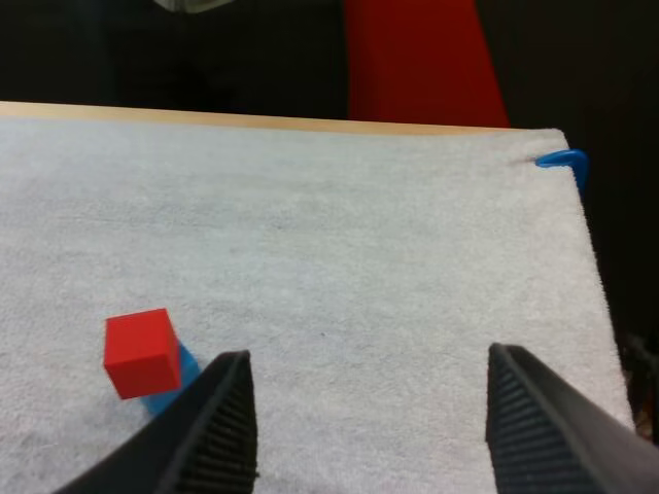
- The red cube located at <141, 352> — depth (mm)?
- 372 mm
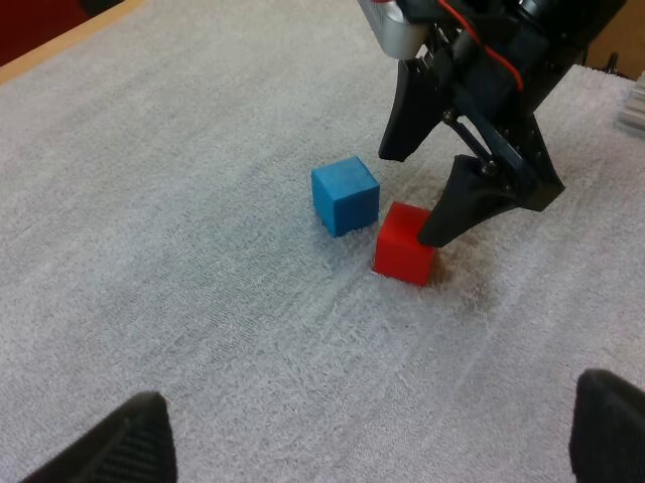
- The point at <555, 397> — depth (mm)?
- 370 mm
